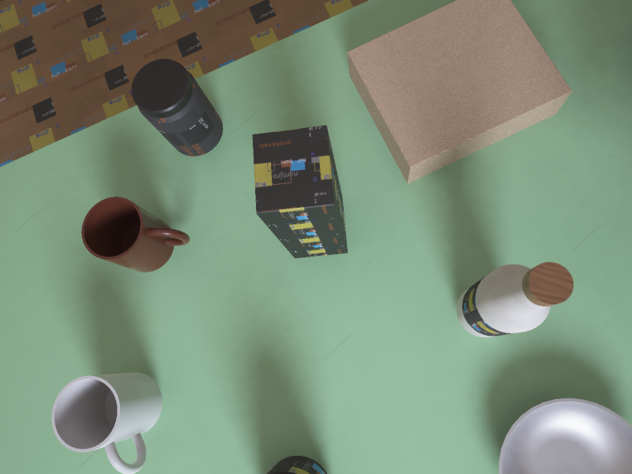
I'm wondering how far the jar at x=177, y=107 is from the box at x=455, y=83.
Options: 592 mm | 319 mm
319 mm
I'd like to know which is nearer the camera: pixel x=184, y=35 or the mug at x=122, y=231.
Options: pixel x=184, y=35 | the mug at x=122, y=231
the mug at x=122, y=231
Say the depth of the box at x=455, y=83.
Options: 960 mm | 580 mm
580 mm
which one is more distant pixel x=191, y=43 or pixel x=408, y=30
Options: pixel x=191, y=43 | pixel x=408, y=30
pixel x=191, y=43
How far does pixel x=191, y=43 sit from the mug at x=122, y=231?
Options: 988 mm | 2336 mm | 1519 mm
988 mm
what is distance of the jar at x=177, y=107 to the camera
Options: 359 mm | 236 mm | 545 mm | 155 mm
545 mm
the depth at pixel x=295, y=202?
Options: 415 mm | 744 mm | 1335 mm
415 mm
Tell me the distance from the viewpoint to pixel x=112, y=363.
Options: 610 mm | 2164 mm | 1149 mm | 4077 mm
610 mm
